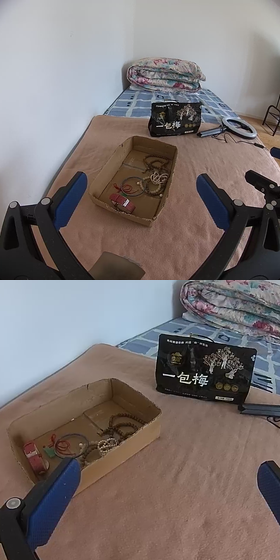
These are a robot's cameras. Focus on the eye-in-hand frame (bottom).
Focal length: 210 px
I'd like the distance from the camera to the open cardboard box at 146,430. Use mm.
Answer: 364 millimetres
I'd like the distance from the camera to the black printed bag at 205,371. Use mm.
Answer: 512 millimetres
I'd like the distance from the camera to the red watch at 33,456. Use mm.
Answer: 278 millimetres
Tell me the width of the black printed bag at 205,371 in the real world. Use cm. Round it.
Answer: 15 centimetres
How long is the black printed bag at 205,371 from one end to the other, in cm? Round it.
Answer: 24 centimetres
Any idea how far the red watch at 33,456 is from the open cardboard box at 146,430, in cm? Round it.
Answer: 20 centimetres
